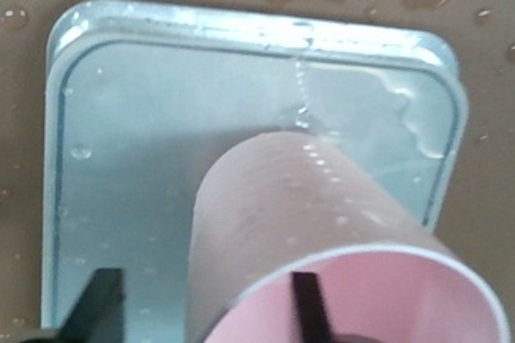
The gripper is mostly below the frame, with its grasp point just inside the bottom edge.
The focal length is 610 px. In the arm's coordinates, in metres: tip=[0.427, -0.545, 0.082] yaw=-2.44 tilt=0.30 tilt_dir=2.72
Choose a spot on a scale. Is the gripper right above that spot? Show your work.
Scale: pixel (128, 120)
Where the gripper would land: (205, 326)
Offset right in the image ≈ -0.019 m
Offset up in the image ≈ 0.040 m
Image right, in the arm's axes = (cos(yaw), sin(yaw)) = (cos(-2.44), sin(-2.44)) = (-0.764, -0.645)
Image up, in the arm's axes = (-sin(yaw), cos(yaw)) = (0.645, -0.764)
Move = offset right * image right + offset up * image up = -0.019 * (-0.764, -0.645) + 0.040 * (0.645, -0.764) = (0.040, -0.018) m
Goal = tip + move = (0.427, -0.545) + (0.040, -0.018) = (0.467, -0.563) m
Distance to move = sqrt(0.040^2 + (-0.018)^2) = 0.044 m
Lined up (within 0.02 m)? 0.044 >= 0.02, so no
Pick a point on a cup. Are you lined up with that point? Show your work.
Cup: pixel (288, 214)
Where the gripper would land: (205, 326)
Offset right in the image ≈ 0.021 m
Offset up in the image ≈ 0.036 m
Image right, in the arm's axes = (cos(yaw), sin(yaw)) = (cos(-2.44), sin(-2.44)) = (-0.764, -0.645)
Image up, in the arm's axes = (-sin(yaw), cos(yaw)) = (0.645, -0.764)
Move = offset right * image right + offset up * image up = 0.021 * (-0.764, -0.645) + 0.036 * (0.645, -0.764) = (0.007, -0.041) m
Goal = tip + move = (0.427, -0.545) + (0.007, -0.041) = (0.434, -0.586) m
Distance to move = sqrt(0.007^2 + (-0.041)^2) = 0.042 m
Lined up (within 0.02 m)? 0.042 >= 0.02, so no
